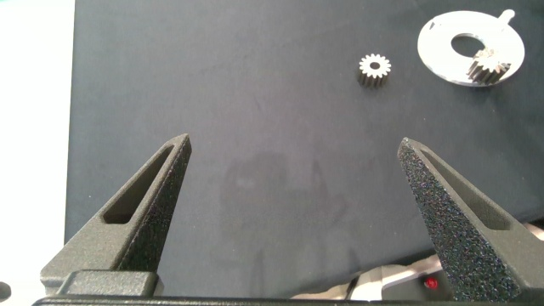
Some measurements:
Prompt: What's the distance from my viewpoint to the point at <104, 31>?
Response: Roughly 0.506m from the viewpoint.

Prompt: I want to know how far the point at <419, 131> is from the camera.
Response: Roughly 0.363m from the viewpoint.

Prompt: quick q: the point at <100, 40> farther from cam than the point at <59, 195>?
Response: Yes.

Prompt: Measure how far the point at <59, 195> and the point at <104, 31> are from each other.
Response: My estimate is 0.311m.

